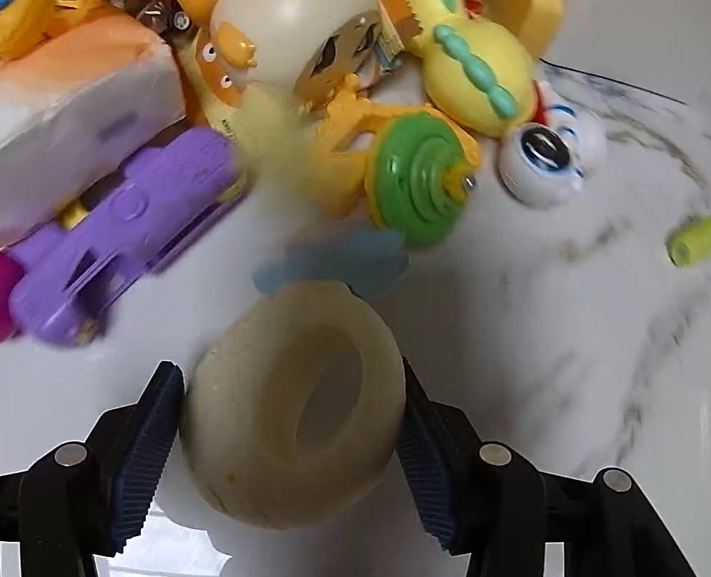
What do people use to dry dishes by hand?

A dish towel

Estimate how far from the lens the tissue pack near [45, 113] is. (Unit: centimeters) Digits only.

9.5

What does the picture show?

A black gripper holds a cream-colored ring-shaped object above a pale marbled surface, with colorful toys and other items nearby.

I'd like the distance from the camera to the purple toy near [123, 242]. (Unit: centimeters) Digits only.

12.1

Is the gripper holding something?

Yes, it is holding a cream-colored ring-shaped object.

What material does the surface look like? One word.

Marble

